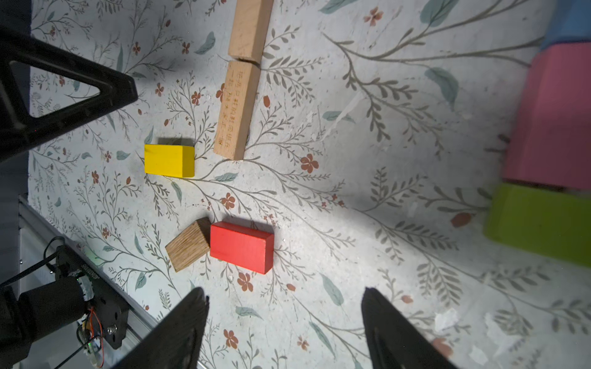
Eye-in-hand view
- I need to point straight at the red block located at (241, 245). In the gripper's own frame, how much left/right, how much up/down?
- 1.6 in to the left / 1.5 in down
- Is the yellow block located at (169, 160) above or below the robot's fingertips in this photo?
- above
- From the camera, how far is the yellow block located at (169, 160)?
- approximately 8.3 in
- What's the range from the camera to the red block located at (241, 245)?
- approximately 7.1 in
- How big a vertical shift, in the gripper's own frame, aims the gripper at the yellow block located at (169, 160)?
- 0.4 in up
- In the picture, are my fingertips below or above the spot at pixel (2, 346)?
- above
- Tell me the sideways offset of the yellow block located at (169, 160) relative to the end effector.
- 4.8 in to the left
